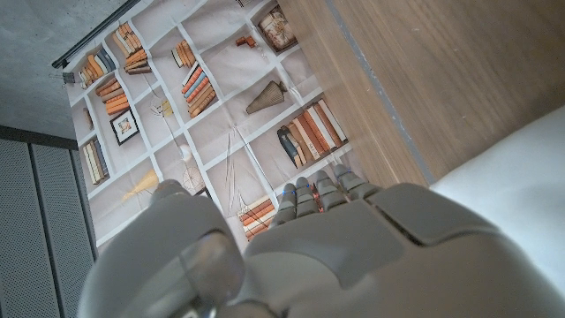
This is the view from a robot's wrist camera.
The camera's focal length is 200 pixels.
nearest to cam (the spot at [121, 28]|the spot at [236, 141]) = spot at [236, 141]
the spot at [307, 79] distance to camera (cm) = 58.6
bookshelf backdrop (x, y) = [222, 116]
